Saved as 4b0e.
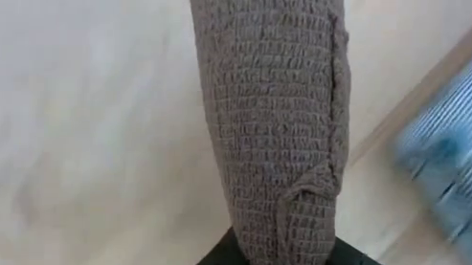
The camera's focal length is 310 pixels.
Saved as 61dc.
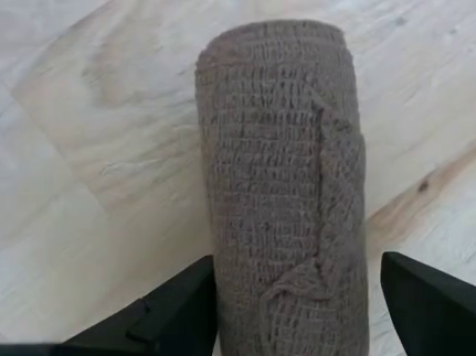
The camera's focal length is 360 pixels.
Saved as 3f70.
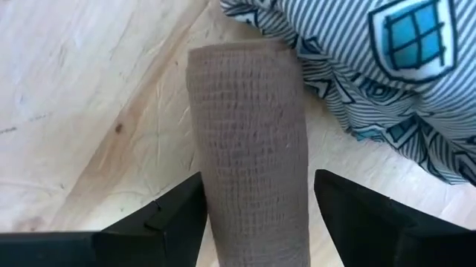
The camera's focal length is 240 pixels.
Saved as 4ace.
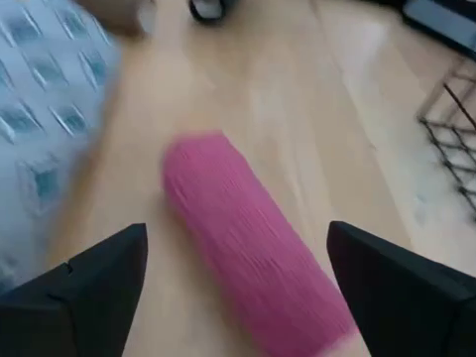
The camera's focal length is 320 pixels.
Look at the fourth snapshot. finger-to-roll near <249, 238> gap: 1.7cm.
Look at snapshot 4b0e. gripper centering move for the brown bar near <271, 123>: 0.4cm to the left, then 4.1cm up.
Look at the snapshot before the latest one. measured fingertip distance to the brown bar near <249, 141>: 3.4cm.
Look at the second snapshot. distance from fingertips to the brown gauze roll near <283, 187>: 3.7cm.
